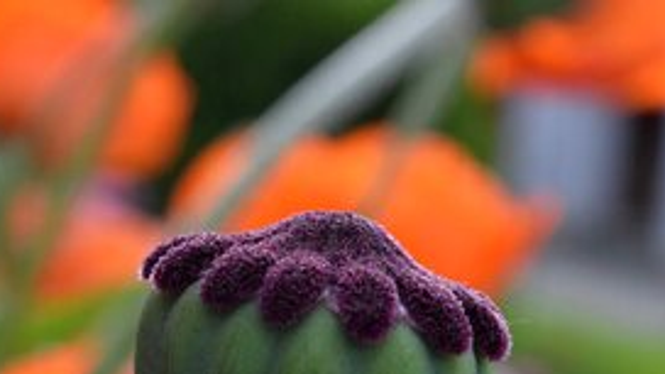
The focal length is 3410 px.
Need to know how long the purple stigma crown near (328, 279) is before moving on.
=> Approximately 28 mm.
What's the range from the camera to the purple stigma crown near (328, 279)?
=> Approximately 267 mm.
